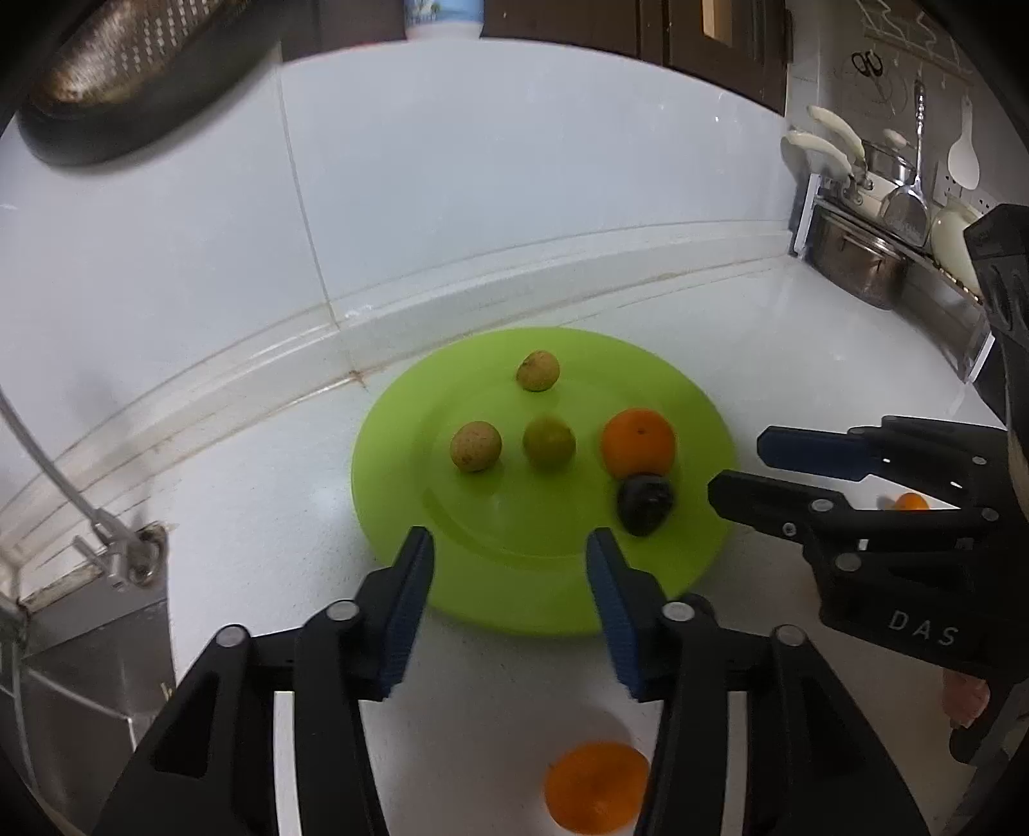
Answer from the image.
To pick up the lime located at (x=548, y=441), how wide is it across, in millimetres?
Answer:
28 millimetres
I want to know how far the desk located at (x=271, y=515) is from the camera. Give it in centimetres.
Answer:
20.7 centimetres
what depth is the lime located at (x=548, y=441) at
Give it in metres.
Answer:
0.208 metres
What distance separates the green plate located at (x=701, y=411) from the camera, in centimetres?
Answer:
22.7 centimetres
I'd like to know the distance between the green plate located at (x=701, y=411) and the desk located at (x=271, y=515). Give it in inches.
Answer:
10.8 inches
